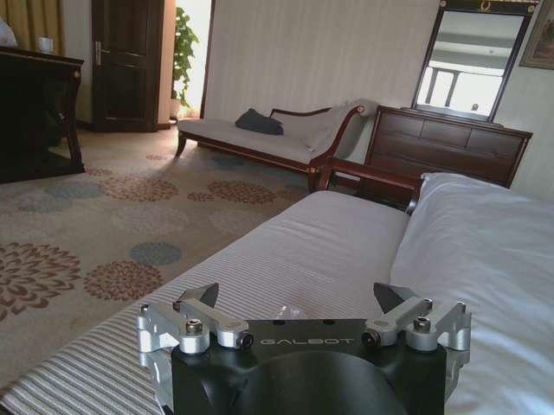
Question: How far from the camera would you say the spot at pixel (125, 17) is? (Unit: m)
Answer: 3.56 m

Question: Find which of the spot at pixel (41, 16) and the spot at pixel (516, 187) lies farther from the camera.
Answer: the spot at pixel (41, 16)

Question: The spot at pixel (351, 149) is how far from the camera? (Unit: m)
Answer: 3.27 m

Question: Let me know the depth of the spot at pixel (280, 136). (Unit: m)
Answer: 3.46 m

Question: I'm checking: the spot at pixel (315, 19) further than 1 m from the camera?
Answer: yes

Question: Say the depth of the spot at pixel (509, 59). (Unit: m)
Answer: 2.70 m

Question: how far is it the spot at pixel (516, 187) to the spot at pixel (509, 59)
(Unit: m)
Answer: 1.05 m

